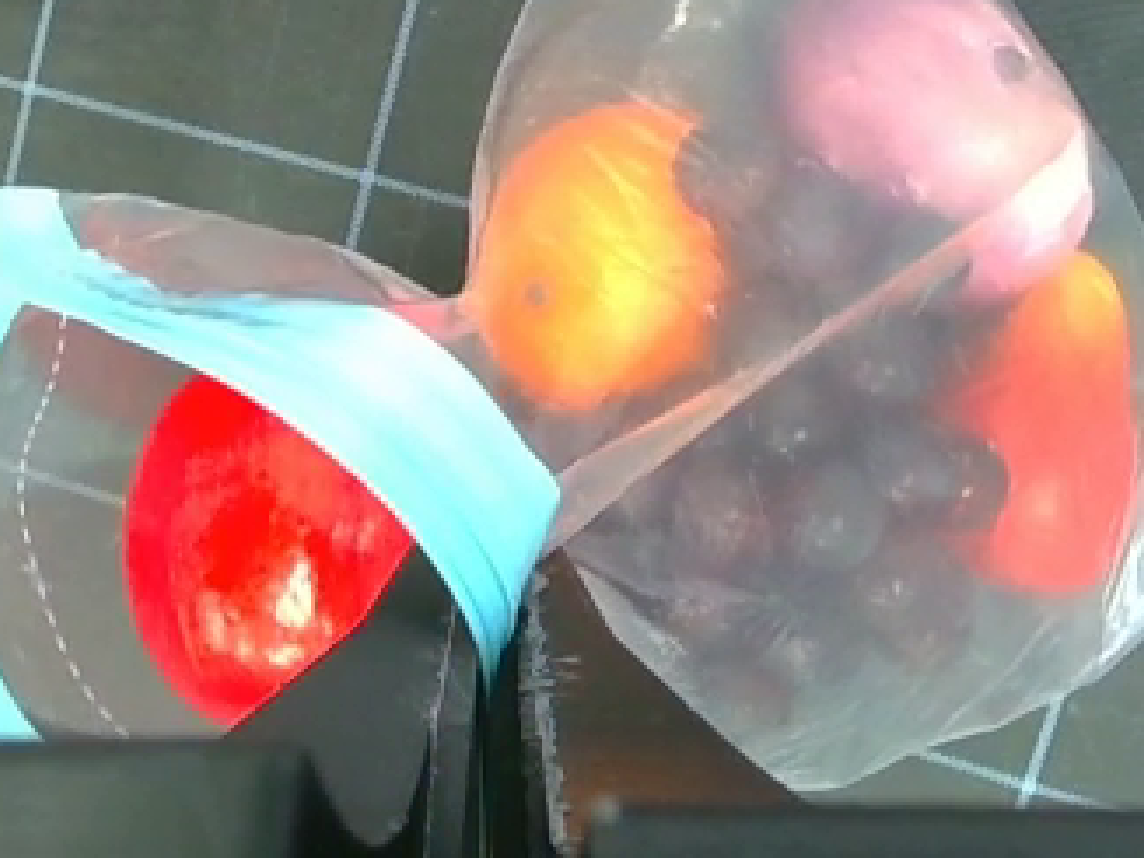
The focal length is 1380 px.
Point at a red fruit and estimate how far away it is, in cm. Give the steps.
Position in the image: (1047, 390)
Edges: (1030, 294), (1060, 593)
Size in pixels = sqrt((1060 - 1030)^2 + (593 - 294)^2) = 301 px
Physical size: about 7.3 cm
Distance from the camera = focal length * physical size / size in pixels = 1380 * 7.3 / 301 = 33.5 cm
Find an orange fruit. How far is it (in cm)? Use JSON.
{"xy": [596, 281], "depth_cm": 31.0}
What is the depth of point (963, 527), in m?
0.332
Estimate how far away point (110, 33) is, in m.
0.386
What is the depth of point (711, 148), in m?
0.328
